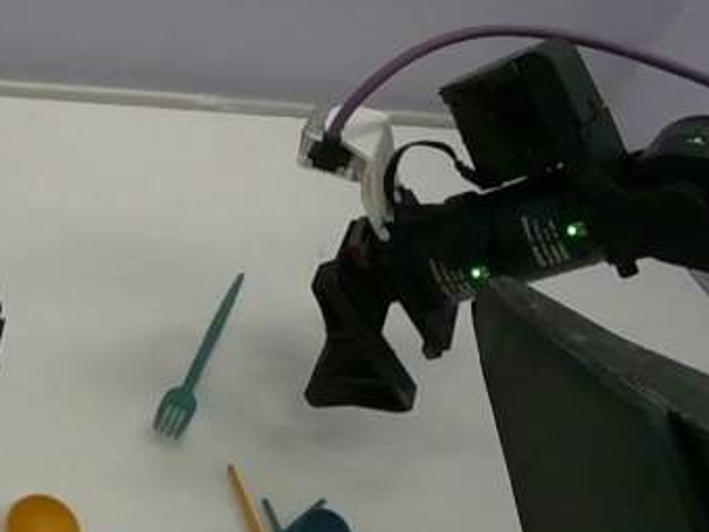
Depth estimate for the point at [7, 255], please. Measure in centimetres.
Answer: about 56.6 centimetres
Depth estimate for the point at [94, 122], please. Measure in centimetres.
Answer: about 70.6 centimetres
Depth estimate for the point at [159, 336], please. Measure in centimetres.
Answer: about 57.2 centimetres
